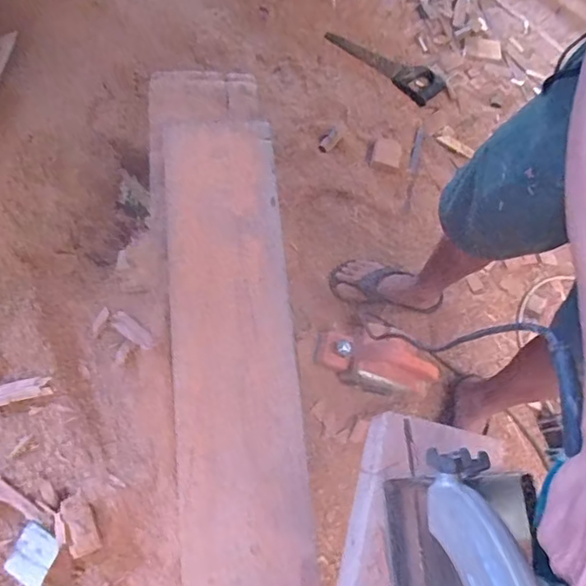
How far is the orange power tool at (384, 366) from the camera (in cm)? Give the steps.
Edge pixels: (314, 357), (439, 371)
Actual span parallel to the image plane ≈ 27.2 cm
Apparent span = sqrt((439 - 314)^2 + (371 - 357)^2) = 126 px
Focal length ≈ 520 px
Distance from the camera = focal length * actual span / apparent span = 520 * 27.2 / 126 = 112.3 cm
